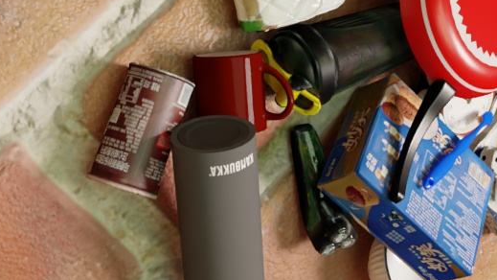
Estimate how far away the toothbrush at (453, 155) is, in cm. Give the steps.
Edge pixels: (493, 114), (422, 187)
True size across the view ≈ 12.3 cm
Apparent size = √((493 - 422)² + (187 - 114)²) = 102 px
Focal length ≈ 880 px
Distance from the camera = focal length × true size / apparent size = 880 × 12.3 / 102 = 106.1 cm
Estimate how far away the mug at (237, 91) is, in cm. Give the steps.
Edge pixels: (194, 91), (293, 91)
True size across the view ≈ 10.4 cm
Apparent size = 293 - 194 = 99 px
Distance from the camera = focal length × true size / apparent size = 880 × 10.4 / 99 = 92.4 cm
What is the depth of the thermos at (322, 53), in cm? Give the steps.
Edge pixels: (283, 75), (399, 10)
True size across the view ≈ 15.3 cm
Apparent size = √((399 - 283)² + (75 - 10)²) = 133 px
Distance from the camera = focal length × true size / apparent size = 880 × 15.3 / 133 = 101.2 cm
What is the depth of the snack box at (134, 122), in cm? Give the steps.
Edge pixels: (163, 70), (121, 188)
True size across the view ≈ 12.4 cm
Apparent size = √((163 - 121)² + (188 - 70)²) = 125 px
Distance from the camera = focal length × true size / apparent size = 880 × 12.4 / 125 = 87.3 cm
